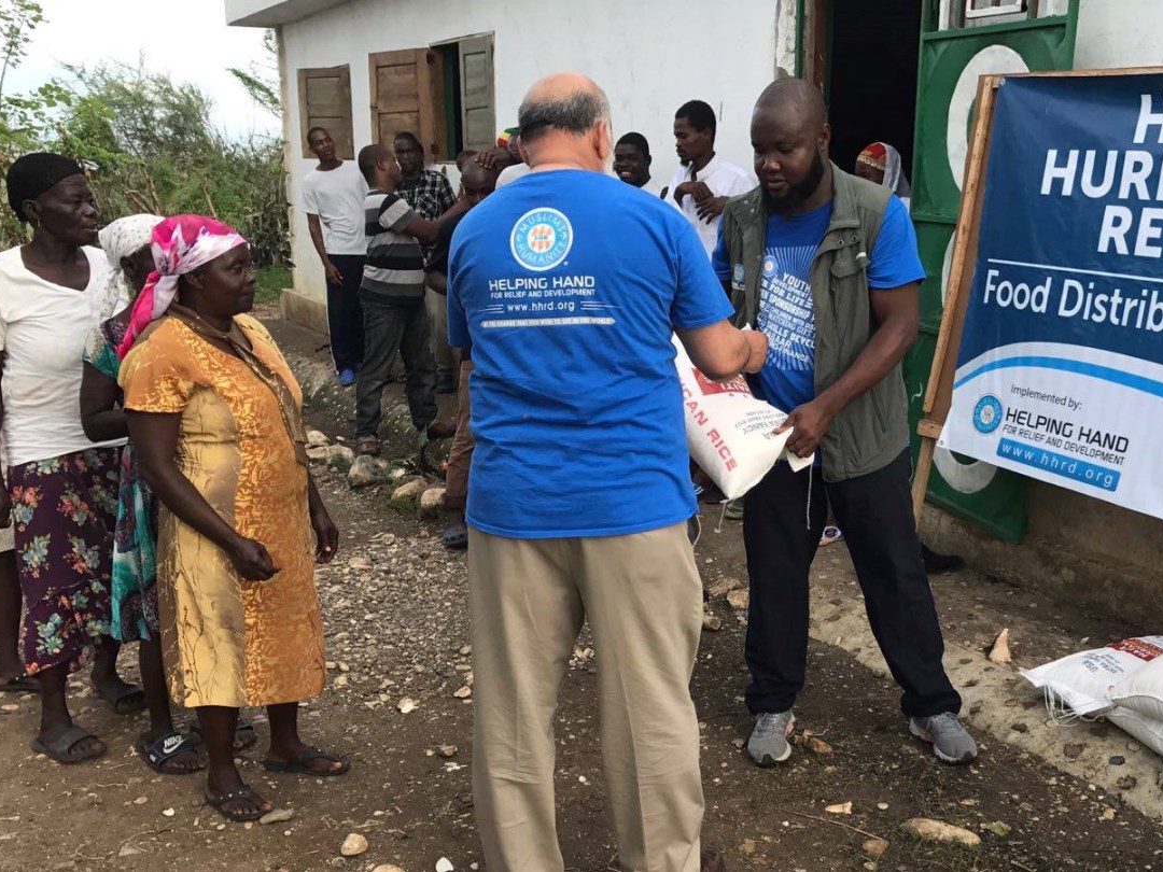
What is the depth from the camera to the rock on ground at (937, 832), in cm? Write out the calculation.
Edge pixels: (902, 824), (980, 843)
Physical size parallel to the image plane ≈ 21.0 cm
Size in pixels = √((980 − 902)² + (843 − 824)²) = 80 px
Focal length ≈ 1110 px
Depth = focal length × physical size ÷ size in pixels = 1110 × 21.0 ÷ 80 = 291.4 cm
